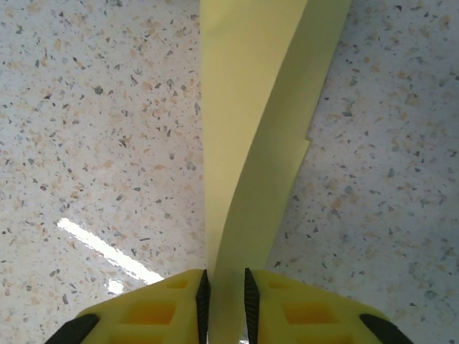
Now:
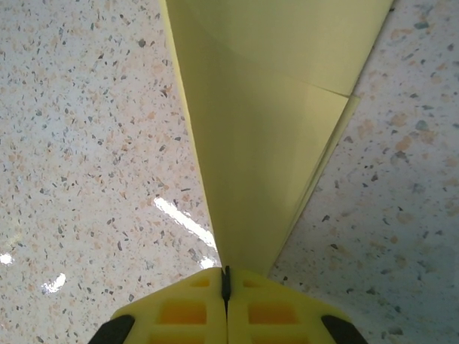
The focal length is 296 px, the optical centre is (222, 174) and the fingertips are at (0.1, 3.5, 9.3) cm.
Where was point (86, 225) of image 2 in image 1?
[20, 278]
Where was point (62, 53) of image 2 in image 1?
out of view
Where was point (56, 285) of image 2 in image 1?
out of view
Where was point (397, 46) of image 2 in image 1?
[331, 127]
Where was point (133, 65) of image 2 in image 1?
[87, 111]
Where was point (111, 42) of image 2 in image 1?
[61, 84]
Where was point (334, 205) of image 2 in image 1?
[284, 253]
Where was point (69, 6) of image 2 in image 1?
[7, 36]
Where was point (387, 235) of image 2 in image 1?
[325, 277]
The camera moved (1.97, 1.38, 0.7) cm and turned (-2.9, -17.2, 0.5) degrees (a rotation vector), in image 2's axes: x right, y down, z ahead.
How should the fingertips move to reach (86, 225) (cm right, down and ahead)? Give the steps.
Match in image 1: (20, 278)
Lens distortion: small
Without the rotation = (20, 278) rotated by (2.9, 17.2, -0.5) degrees = (133, 250)
Shift in x = 133 − 86 = 47 px
Pixels from centre = 133 − 222 = -89 px
Depth = (focal length × move right − pixels from centre × move ahead) ÷ shift = (296 × 1.97 − (-89) × 0.7) ÷ 47 = (583.12 − (-62.3)) ÷ 47 = 645.42 ÷ 47 = 13.7 cm
Right of the camera = (x − centre x) × depth ÷ focal length = (86 − 222) × 13.7 ÷ 296 = -6.3 cm
Down from the camera = (y − centre y) × depth ÷ focal length = (225 − 174) × 13.7 ÷ 296 = 2.4 cm
Offset = (right, down, depth) − fingertips = (-6.3, 2.4, 13.7) − (0.1, 3.5, 9.3) = (-6.4, -1.1, 4.4) cm
Would the fingertips close on that exact spot? no
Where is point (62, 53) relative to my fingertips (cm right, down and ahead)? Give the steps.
Match in image 1: out of view, so can't triangulate
Estimated depth ≈ 14.2 cm
Right of the camera ≈ -7.8 cm
Down from the camera ≈ -5.9 cm
Offset = (right, down, depth) − fingertips = (-7.8, -5.9, 14.2) − (0.1, 3.5, 9.3) = (-7.9, -9.4, 4.9) cm
Would the fingertips close on that exact spot? no
